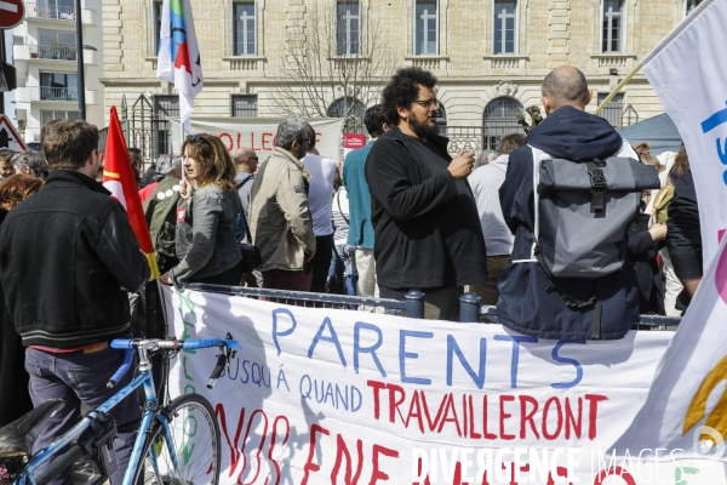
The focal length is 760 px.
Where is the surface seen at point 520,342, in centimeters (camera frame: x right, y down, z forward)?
(71, 45, 346)

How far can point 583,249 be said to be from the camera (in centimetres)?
303

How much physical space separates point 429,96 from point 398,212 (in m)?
0.75

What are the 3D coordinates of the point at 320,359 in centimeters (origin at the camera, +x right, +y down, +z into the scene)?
(-22, 59, 387)

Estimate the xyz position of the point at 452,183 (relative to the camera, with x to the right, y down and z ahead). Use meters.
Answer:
(0.45, -0.29, 3.82)

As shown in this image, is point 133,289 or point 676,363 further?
point 133,289

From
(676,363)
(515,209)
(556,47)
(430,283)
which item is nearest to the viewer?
(676,363)

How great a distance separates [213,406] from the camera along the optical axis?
4387 mm

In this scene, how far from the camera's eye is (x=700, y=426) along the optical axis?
8.84ft

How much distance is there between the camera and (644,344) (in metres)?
3.37

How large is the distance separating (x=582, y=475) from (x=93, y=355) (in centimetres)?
227

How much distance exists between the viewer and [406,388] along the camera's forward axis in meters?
3.64

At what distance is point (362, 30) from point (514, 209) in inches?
1154

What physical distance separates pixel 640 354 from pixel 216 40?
30.7 metres

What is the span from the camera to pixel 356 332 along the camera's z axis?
12.3ft

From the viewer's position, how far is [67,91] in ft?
228

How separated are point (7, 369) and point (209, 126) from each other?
370 inches

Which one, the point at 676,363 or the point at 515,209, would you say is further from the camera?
the point at 515,209

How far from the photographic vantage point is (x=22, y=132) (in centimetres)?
6328

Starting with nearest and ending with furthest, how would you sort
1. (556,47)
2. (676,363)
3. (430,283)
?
1. (676,363)
2. (430,283)
3. (556,47)

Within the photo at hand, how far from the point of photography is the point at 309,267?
6.34 m

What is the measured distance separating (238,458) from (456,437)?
1334 mm

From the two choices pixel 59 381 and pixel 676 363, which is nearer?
pixel 676 363
